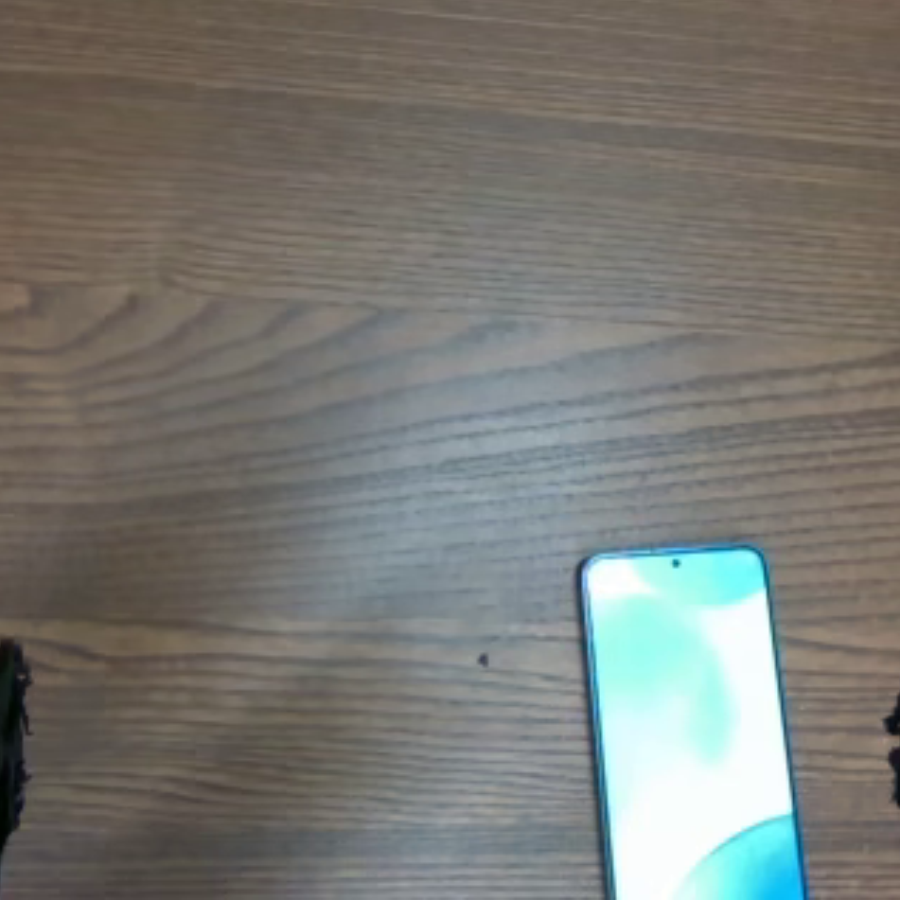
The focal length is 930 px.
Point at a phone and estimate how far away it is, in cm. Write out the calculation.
Pixel: (685, 691)
Edges: (595, 737), (782, 718)
Size in pixels = sqrt((782 - 595)^2 + (737 - 718)^2) = 188 px
True size ≈ 7.3 cm
Depth = focal length * true size / size in pixels = 930 * 7.3 / 188 = 36.1 cm
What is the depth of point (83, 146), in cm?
36.2
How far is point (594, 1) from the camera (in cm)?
41.1
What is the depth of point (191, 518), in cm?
33.9
